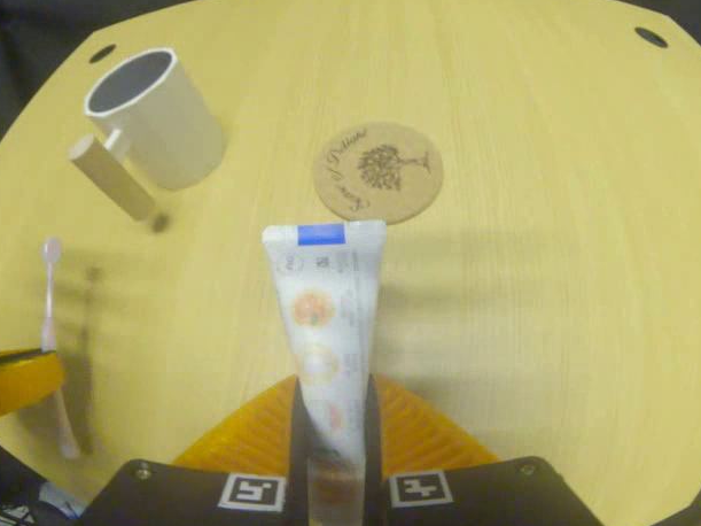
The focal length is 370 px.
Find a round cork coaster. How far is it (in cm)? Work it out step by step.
Pixel: (380, 165)
Edge pixels: (313, 173), (442, 173)
Size in the image = 442 − 313 = 129 px
True size ≈ 9.7 cm
Distance = focal length × true size ÷ size in the image = 370 × 9.7 ÷ 129 = 27.8 cm
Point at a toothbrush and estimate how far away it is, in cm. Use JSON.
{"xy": [69, 447], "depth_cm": 15.8}
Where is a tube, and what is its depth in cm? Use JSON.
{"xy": [324, 257], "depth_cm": 11.4}
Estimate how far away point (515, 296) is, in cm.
21.3
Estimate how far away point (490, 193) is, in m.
0.252
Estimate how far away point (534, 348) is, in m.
0.194
